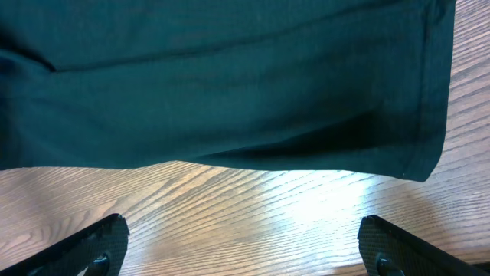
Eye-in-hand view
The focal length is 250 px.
Q: am I lined up on the black cloth at (x=288, y=84) to within 19 mm
Format: JSON
A: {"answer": false}
Q: What is the forward (approach-axis) distance from the jaw tips to the black cloth at (x=288, y=84)? In mm, please. Format: JSON
A: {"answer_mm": 160}
